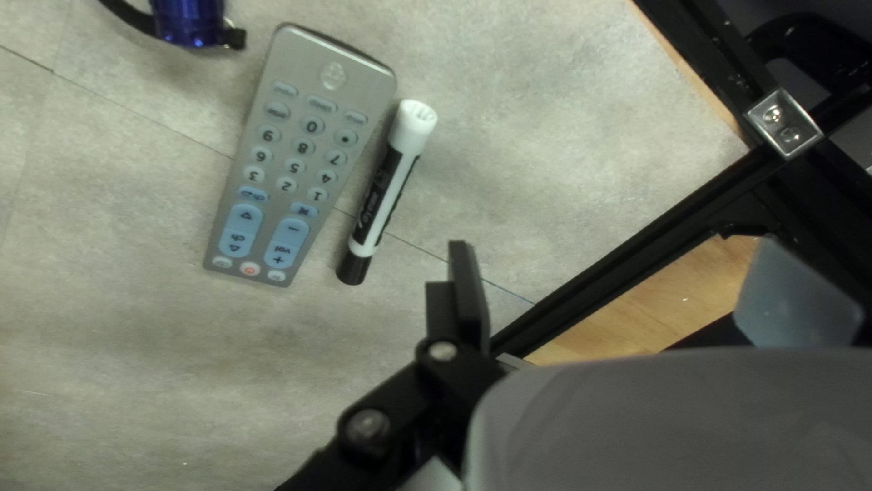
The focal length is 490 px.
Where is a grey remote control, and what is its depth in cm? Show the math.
Position in the image: (300, 154)
Endpoints: (239, 143), (348, 178)
Size in the image = √((348 - 239)² + (178 - 143)²) = 114 px
Actual size ≈ 4.8 cm
Depth = focal length × actual size / size in the image = 490 × 4.8 / 114 = 20.6 cm
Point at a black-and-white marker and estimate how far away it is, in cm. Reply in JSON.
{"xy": [386, 192], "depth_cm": 24.3}
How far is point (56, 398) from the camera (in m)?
0.384
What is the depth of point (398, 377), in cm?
10.7
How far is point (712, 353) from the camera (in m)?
0.083
